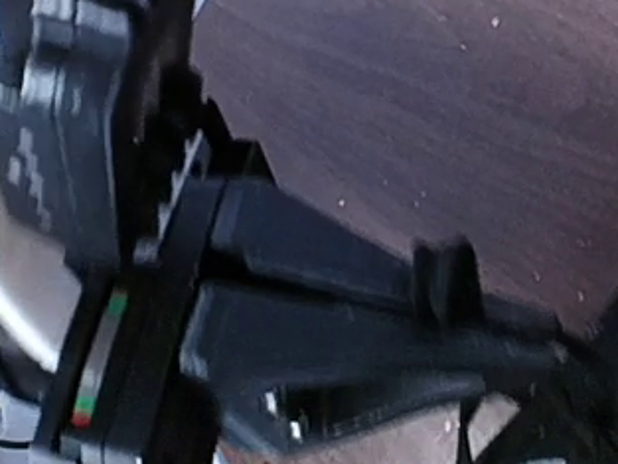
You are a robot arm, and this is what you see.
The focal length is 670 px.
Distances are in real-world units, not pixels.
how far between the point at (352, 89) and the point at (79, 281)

27.3 cm

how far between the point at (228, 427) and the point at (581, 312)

15.0 cm

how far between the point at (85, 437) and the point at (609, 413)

12.9 cm

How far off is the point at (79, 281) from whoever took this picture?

14.1 cm

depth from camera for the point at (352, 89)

38.6 cm

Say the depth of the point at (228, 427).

15.2 cm

